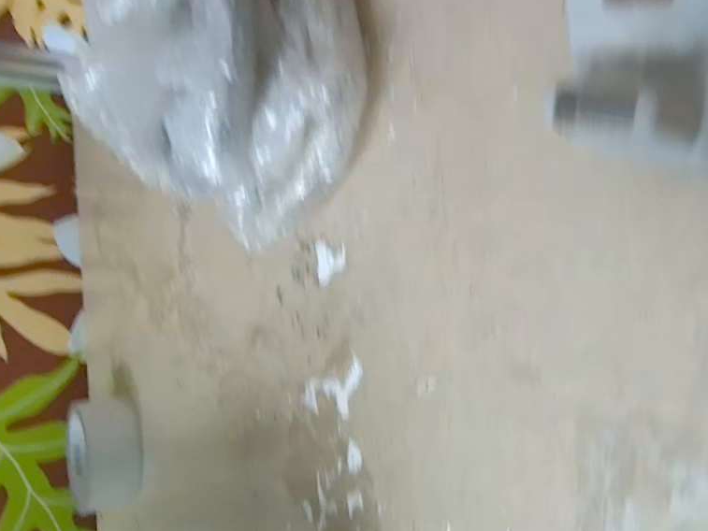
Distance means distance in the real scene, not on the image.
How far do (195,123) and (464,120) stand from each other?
0.138 m

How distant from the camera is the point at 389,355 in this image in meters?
0.307

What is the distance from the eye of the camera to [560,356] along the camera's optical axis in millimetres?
221

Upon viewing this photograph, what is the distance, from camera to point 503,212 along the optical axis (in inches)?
9.50

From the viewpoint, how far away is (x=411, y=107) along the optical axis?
0.943ft

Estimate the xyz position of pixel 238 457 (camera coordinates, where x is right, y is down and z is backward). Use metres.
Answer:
(-0.075, 0.123, -0.455)

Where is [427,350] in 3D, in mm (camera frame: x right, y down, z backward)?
(35, 35, -283)

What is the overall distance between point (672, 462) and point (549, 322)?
2.38 inches

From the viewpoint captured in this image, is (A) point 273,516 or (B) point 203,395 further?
(B) point 203,395

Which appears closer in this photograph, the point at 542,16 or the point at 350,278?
the point at 542,16

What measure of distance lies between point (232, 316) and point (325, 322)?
0.409 ft

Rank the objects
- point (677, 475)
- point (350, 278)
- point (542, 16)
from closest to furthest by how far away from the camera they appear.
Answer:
point (677, 475), point (542, 16), point (350, 278)

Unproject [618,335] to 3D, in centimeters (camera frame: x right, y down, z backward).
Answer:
(8.9, 2.2, -20.0)

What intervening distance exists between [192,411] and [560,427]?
1.215 feet

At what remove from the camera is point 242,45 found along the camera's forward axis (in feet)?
0.967

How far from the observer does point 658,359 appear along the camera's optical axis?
0.188 meters

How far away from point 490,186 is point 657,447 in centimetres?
10.9

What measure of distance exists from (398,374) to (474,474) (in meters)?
0.059

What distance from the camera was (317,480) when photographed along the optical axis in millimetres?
368

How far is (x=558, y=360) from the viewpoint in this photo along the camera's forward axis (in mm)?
222

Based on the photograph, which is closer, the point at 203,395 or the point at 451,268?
the point at 451,268

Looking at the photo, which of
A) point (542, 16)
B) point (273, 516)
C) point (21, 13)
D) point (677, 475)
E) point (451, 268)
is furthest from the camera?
point (21, 13)

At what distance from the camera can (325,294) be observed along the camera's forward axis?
355 mm
